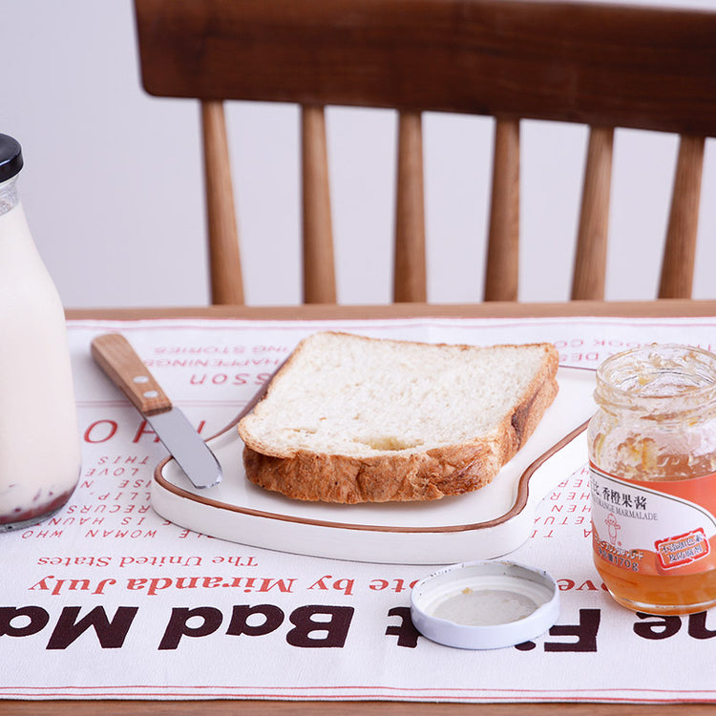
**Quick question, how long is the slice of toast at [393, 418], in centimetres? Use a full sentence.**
Judging from the image, the slice of toast at [393, 418] is about 13.4 cm long.

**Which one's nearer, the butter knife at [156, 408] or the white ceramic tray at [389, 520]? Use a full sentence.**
The nearer to the camera, of the butter knife at [156, 408] and the white ceramic tray at [389, 520], is the white ceramic tray.

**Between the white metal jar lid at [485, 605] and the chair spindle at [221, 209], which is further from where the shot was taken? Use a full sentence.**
From the camera's viewpoint, the farther of the chair spindle at [221, 209] and the white metal jar lid at [485, 605] is the chair spindle.

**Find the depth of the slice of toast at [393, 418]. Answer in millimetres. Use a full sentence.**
The slice of toast at [393, 418] appears at a camera distance of 683 mm.

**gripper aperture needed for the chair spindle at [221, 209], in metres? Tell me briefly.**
The width of the chair spindle at [221, 209] is 0.015 m.

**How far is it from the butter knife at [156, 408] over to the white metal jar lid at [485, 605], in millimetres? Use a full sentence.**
The segment joining the butter knife at [156, 408] and the white metal jar lid at [485, 605] has a length of 204 mm.

